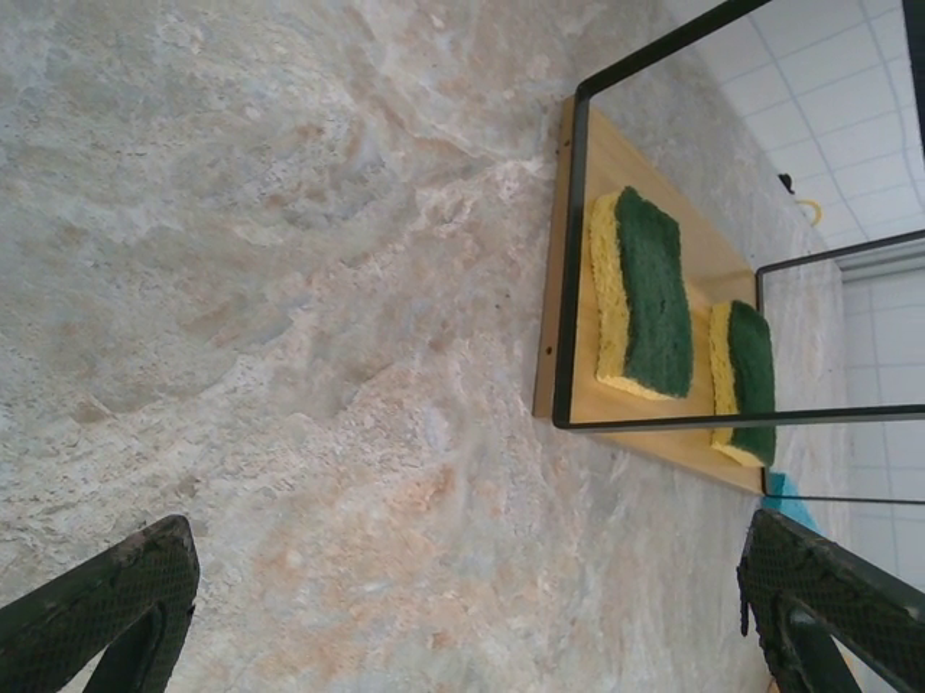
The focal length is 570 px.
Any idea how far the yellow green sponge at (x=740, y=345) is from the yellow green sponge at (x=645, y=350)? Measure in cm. 14.8
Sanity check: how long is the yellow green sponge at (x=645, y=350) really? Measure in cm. 11.8
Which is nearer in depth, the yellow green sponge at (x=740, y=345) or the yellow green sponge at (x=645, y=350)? yellow green sponge at (x=645, y=350)
